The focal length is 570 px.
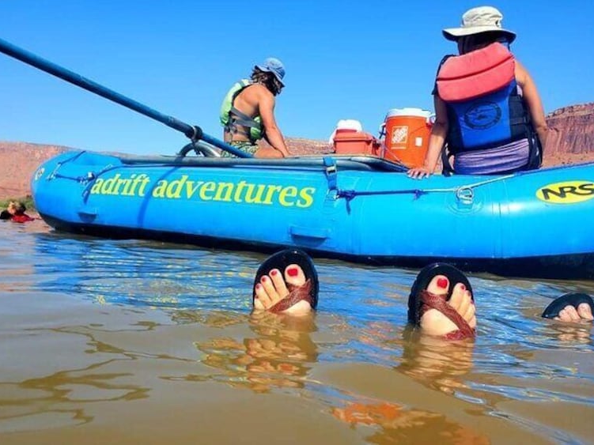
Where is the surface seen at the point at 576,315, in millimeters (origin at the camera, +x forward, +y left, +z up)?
(2034, -1004, -336)

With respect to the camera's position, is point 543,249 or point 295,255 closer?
point 295,255

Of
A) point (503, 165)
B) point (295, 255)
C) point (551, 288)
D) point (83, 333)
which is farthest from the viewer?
point (503, 165)

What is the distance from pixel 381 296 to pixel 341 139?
3511mm

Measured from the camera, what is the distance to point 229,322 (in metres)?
1.60

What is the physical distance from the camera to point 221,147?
517 cm

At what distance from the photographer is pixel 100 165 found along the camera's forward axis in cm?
549

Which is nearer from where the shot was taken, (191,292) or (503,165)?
(191,292)

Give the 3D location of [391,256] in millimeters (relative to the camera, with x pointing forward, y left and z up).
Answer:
(3614, -603, -216)

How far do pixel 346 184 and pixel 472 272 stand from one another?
39.7 inches

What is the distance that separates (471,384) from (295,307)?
0.78 meters

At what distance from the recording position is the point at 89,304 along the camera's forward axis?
1.71 metres

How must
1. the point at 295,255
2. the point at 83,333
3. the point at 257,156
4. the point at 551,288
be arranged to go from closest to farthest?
1. the point at 83,333
2. the point at 295,255
3. the point at 551,288
4. the point at 257,156

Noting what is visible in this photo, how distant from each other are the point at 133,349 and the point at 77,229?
436 cm

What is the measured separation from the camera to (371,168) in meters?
4.27

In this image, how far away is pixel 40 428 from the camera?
80 centimetres

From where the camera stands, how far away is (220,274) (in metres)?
2.78

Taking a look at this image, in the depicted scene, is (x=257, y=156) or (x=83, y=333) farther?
(x=257, y=156)

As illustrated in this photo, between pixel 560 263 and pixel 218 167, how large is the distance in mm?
2646

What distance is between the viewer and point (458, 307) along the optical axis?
1.75 metres

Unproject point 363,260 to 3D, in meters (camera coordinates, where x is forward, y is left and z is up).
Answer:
(3.71, -0.43, -0.25)

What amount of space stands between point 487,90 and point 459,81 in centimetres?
19

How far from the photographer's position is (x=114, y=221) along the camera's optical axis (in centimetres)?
487
